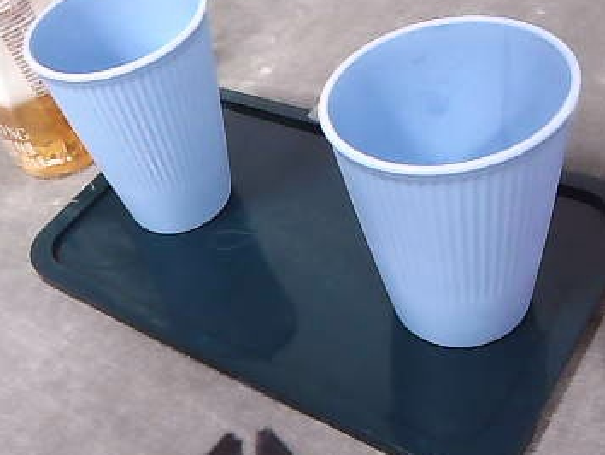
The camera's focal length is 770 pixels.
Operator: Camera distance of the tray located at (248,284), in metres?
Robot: approx. 0.36 metres
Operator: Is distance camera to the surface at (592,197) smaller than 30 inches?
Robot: yes
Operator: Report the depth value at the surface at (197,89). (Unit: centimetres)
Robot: approx. 34 centimetres
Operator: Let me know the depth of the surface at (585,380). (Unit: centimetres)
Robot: approx. 30 centimetres
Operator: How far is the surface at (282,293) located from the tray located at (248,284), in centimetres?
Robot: approx. 2 centimetres
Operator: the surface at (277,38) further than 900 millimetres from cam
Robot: no
